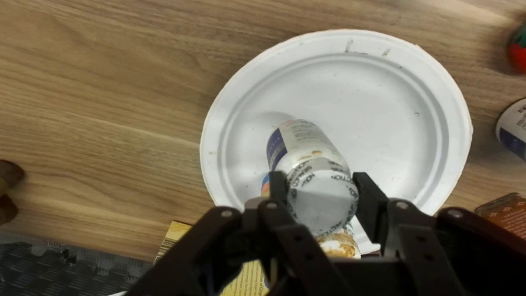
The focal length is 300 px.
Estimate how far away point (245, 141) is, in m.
0.264
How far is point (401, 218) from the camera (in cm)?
11.6
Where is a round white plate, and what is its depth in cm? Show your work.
Location: (382, 123)
Endpoints: (206, 117), (471, 124)
Apparent size = sqrt((471 - 206)^2 + (124 - 117)^2) = 265 px
Physical size ≈ 20.2 cm
Depth = focal length * physical size / apparent size = 300 * 20.2 / 265 = 22.9 cm
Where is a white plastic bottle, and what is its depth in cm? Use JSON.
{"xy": [316, 177], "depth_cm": 14.8}
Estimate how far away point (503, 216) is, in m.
0.267
